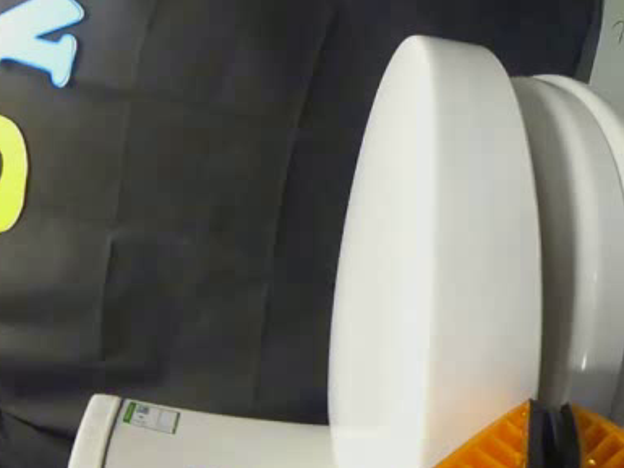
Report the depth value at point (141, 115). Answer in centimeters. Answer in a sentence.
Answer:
The z-distance from the camera to point (141, 115) is 107 cm.
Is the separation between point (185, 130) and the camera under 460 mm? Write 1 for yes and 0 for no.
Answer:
0
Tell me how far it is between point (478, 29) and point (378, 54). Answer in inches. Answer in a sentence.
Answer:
The estimated distance from point (378, 54) to point (478, 29) is 8 in.
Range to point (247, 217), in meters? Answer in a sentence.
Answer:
Point (247, 217) is at a depth of 1.10 m.
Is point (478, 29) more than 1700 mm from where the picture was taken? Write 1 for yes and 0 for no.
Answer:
0
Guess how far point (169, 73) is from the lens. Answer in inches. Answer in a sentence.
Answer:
Seen from the camera, point (169, 73) lies at a depth of 41 in.
